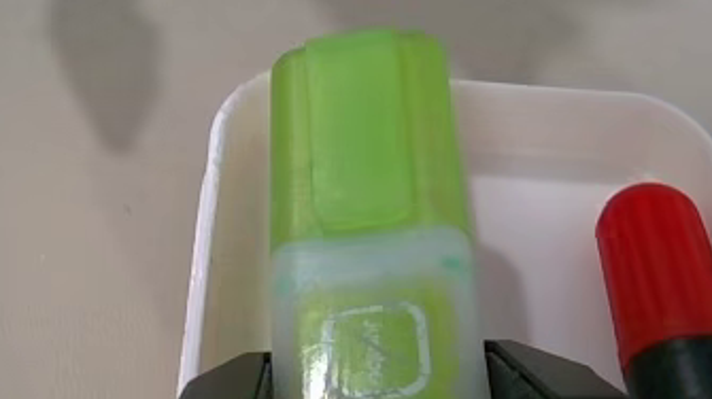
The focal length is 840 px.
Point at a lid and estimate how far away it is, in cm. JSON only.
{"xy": [362, 124], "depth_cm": 10.9}
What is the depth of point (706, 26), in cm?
19.5
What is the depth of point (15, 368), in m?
0.14
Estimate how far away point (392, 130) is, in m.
0.11
